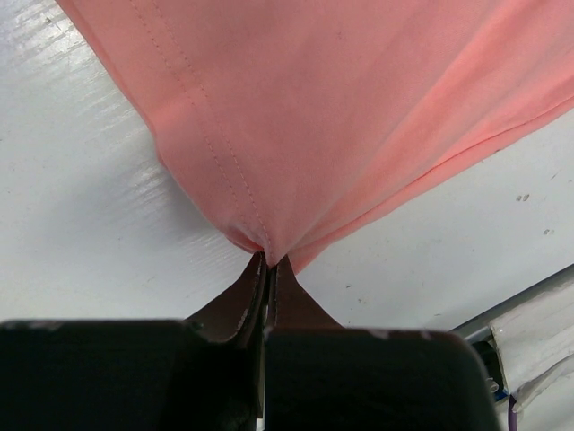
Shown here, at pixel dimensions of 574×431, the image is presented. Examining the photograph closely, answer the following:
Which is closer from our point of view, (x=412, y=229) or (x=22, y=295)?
(x=22, y=295)

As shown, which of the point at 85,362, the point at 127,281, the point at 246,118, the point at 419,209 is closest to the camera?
the point at 85,362

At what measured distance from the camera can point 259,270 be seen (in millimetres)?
117

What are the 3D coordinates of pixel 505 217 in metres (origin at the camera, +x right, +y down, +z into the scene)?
(0.134, 0.000, 0.212)

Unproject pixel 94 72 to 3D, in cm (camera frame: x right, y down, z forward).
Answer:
(-7.0, -5.3, 12.7)

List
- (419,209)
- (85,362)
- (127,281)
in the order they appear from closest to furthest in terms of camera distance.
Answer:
(85,362)
(127,281)
(419,209)

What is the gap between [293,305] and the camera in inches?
3.45

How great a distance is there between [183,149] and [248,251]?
0.05m

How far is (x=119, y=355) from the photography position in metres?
0.03

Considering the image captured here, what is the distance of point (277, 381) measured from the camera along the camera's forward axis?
3.0 cm

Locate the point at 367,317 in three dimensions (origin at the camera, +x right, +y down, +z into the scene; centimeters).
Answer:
(5.3, 6.4, 22.6)

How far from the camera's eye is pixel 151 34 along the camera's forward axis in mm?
124

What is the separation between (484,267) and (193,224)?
188mm

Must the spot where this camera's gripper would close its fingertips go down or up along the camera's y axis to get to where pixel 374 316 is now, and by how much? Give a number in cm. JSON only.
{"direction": "down", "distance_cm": 4.6}

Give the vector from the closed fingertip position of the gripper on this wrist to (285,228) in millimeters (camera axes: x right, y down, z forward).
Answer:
(6, -13, 9)

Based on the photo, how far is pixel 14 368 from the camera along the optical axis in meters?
0.03

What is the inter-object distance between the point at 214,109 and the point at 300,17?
1.87 inches

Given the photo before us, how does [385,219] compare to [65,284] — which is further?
[385,219]

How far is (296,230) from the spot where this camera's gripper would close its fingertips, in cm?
2.0

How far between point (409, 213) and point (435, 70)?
0.245 feet

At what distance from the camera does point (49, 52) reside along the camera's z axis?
121 mm

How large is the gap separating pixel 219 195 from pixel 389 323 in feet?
0.50

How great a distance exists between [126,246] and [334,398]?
15.5cm

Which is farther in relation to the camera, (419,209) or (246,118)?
(419,209)

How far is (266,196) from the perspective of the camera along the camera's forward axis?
0.512 feet

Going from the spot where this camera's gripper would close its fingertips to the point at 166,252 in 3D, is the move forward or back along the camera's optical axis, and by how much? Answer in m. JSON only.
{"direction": "forward", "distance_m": 0.021}

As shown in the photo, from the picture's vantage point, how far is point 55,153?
0.14m
